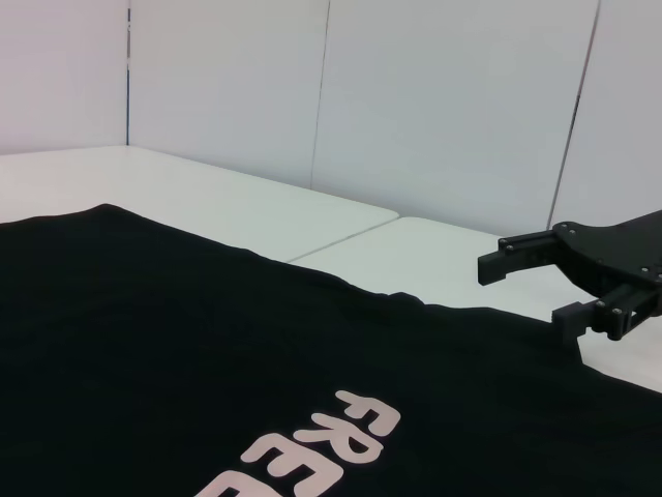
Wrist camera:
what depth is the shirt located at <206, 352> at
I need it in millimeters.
Around 459 millimeters.
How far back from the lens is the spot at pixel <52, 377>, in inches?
Somewhere near 16.1 inches.
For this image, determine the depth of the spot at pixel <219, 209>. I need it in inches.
About 32.6 inches from the camera.
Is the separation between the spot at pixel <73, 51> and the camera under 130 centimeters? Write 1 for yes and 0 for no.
1
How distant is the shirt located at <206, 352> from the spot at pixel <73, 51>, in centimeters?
My estimate is 76.4 centimeters.
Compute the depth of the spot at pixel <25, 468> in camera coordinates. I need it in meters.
0.325 meters.
